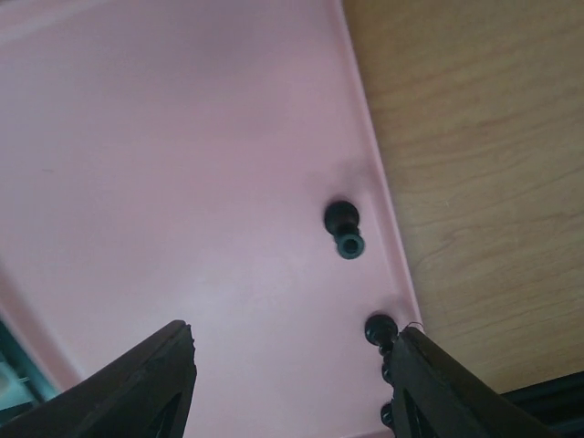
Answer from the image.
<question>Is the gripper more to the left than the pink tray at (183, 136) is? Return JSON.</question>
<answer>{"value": false}</answer>
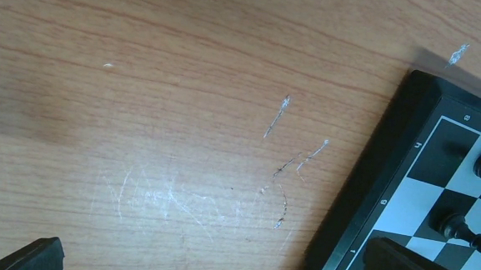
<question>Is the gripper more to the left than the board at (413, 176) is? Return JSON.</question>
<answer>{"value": true}</answer>
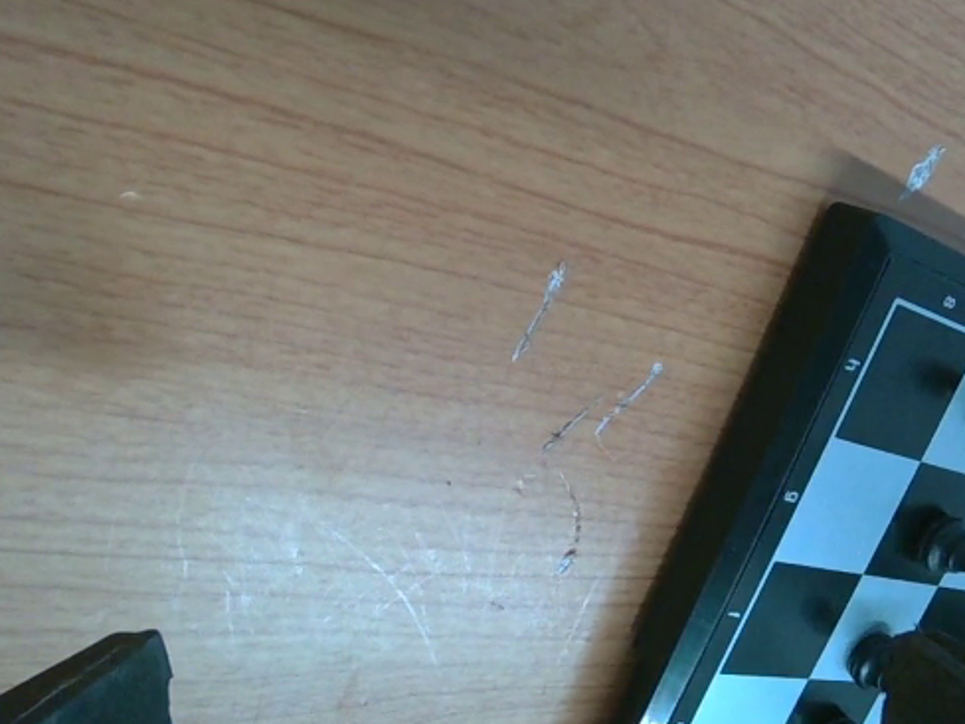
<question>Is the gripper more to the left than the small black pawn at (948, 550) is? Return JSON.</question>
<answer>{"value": true}</answer>
